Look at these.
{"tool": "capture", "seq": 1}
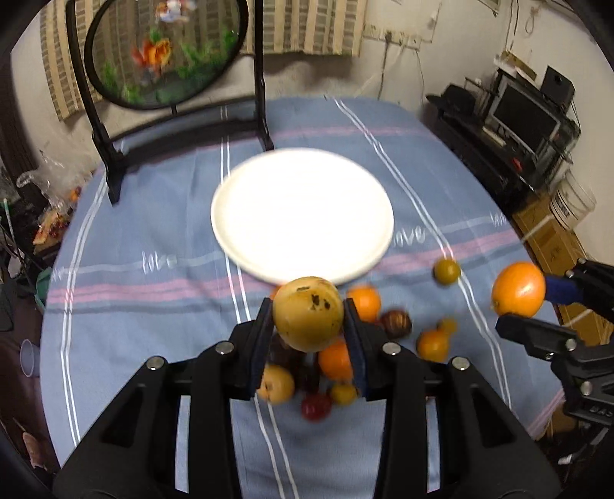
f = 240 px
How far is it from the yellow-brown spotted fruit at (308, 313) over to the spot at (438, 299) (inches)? Just about 10.3 in.
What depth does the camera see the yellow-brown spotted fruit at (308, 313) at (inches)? The camera is 3.9 in from the yellow-brown spotted fruit at (308, 313).
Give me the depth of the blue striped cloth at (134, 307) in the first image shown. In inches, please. Its depth is about 9.6 in.
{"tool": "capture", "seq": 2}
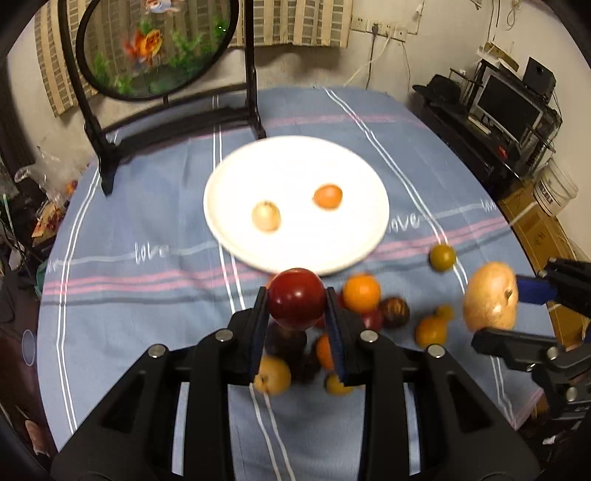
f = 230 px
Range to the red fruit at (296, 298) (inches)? It's 4.1 in away.
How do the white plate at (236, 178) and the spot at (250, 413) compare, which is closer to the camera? The spot at (250, 413) is nearer the lens.
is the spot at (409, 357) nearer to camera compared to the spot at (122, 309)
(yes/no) Yes
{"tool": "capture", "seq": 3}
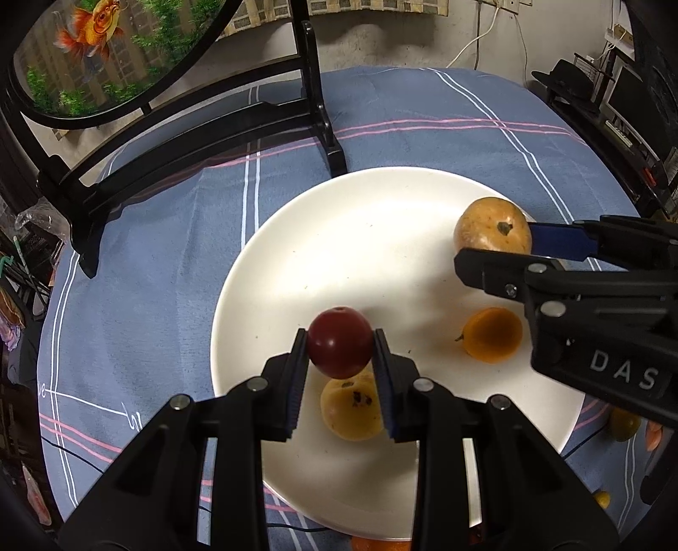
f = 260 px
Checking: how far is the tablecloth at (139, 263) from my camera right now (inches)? It's roughly 8.3 in from the lens.
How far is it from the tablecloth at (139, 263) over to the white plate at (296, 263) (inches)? Around 7.0 in, point to point.
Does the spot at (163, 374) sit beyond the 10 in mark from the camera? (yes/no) No
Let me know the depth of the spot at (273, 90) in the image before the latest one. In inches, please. Depth: 21.3 in.
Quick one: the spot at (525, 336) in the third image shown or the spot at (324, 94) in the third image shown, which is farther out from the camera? It's the spot at (324, 94) in the third image shown.
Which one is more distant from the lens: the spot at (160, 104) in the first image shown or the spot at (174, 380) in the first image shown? Farther: the spot at (160, 104) in the first image shown
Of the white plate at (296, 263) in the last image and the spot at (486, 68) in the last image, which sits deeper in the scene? The spot at (486, 68) in the last image, it's more distant.
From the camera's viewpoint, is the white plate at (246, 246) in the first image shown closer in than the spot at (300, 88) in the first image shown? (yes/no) Yes
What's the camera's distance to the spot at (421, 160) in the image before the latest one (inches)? Roughly 15.5 in.
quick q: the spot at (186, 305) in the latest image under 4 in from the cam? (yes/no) No
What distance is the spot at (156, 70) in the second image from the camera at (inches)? Approximately 10.5 in.
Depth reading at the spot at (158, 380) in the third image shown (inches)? Roughly 6.2 in from the viewpoint.
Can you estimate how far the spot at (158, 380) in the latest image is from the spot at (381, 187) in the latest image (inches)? roughly 9.3 in
